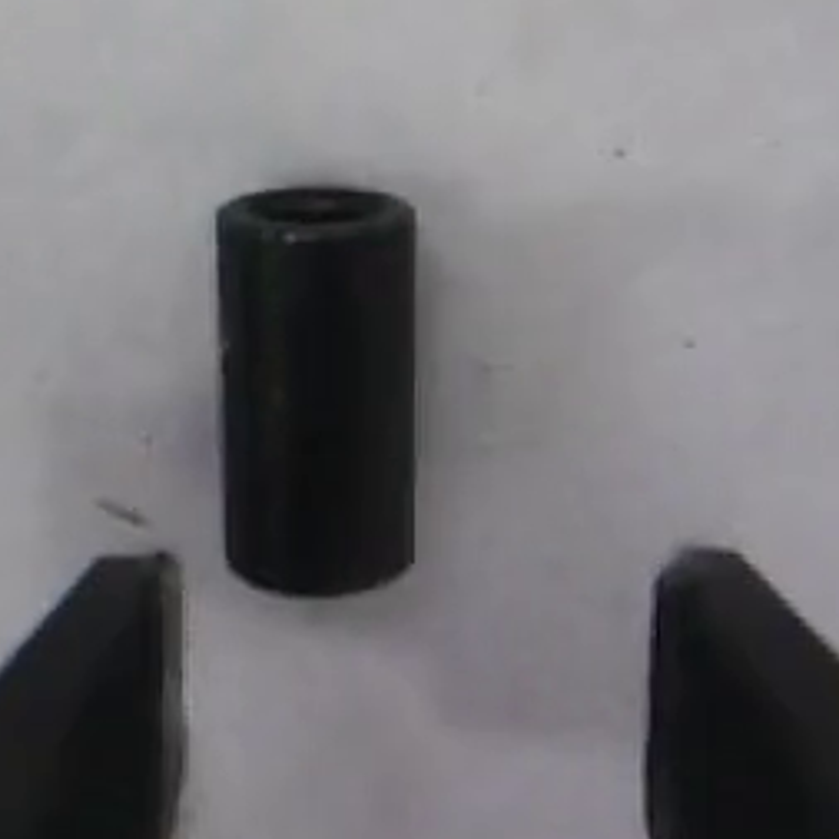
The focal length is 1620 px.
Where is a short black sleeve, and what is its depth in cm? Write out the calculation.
Position in the image: (316, 389)
Opposite edges: (316, 187), (316, 598)
Span in the image = 598 - 187 = 411 px
Actual span ≈ 3.8 cm
Distance from the camera = focal length × actual span / span in the image = 1620 × 3.8 / 411 = 15.0 cm
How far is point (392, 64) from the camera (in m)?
0.153
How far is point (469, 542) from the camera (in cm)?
16.7
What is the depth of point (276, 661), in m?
0.169
